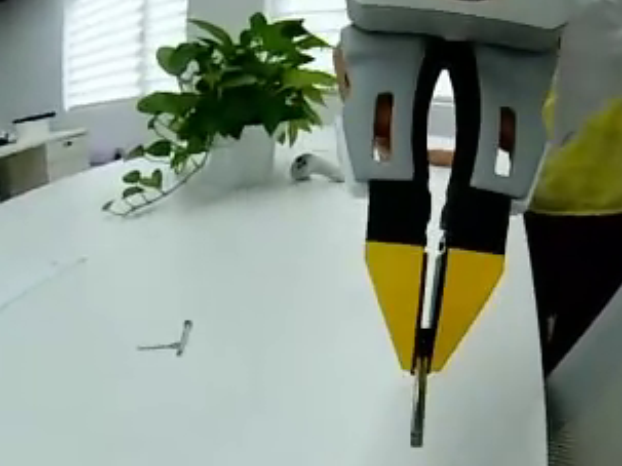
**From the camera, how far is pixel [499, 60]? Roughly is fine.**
14 cm

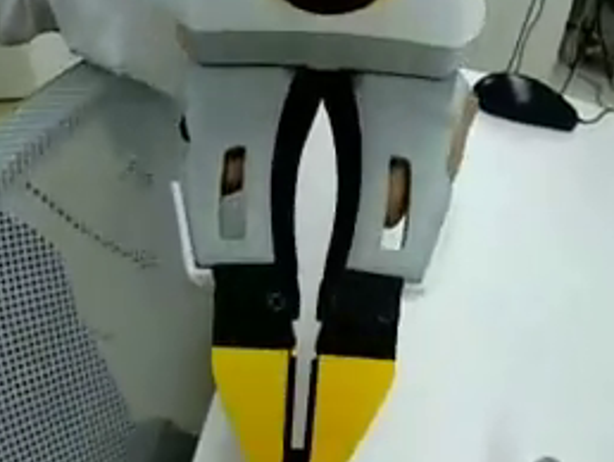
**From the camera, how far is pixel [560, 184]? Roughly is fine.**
40 cm

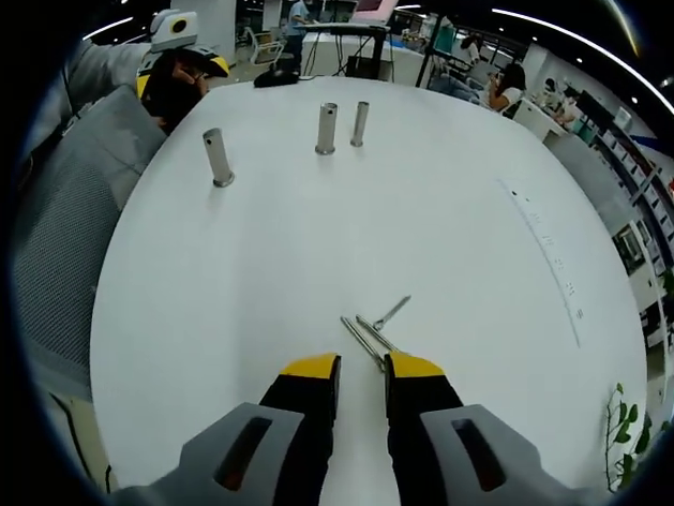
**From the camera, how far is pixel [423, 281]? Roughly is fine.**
18 cm

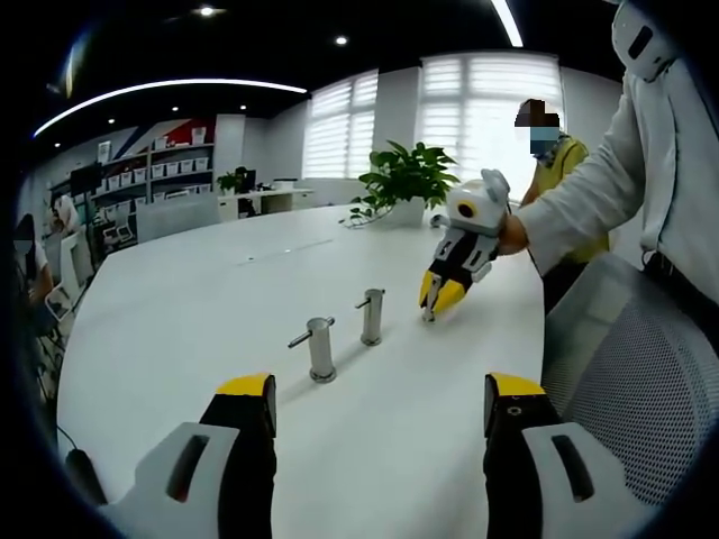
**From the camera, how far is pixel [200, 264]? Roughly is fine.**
45 cm

